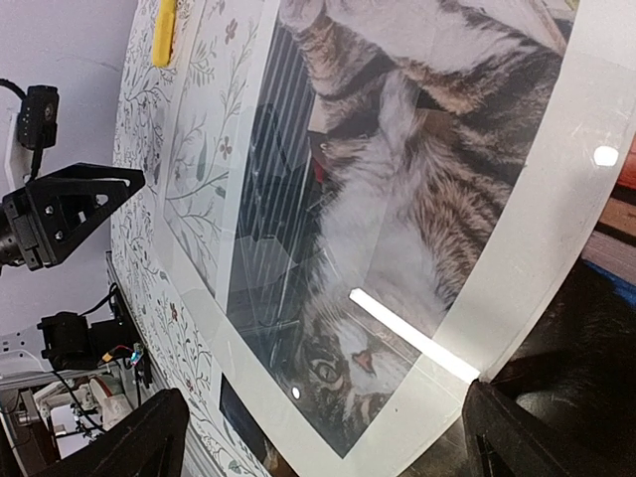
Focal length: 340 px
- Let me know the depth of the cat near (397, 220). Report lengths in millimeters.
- The camera is 112 millimeters from the cat near (397, 220).
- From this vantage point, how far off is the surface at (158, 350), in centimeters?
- I'd estimate 37 centimeters.
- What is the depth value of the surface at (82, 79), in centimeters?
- Its depth is about 45 centimeters.
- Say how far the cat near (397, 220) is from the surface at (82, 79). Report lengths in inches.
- Roughly 24 inches in a straight line.
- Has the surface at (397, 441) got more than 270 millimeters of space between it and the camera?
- No
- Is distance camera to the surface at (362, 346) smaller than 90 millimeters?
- No
